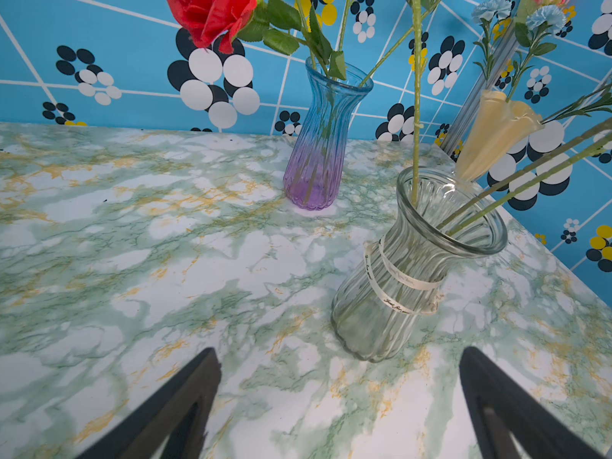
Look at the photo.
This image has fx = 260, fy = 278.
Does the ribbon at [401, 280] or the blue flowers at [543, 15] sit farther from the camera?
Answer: the blue flowers
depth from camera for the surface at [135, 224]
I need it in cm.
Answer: about 39 centimetres
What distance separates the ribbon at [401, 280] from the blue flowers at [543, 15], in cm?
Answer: about 68 centimetres
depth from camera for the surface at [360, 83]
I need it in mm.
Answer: about 380 millimetres
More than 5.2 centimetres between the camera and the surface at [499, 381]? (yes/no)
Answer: yes
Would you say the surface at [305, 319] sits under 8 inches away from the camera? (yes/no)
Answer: no
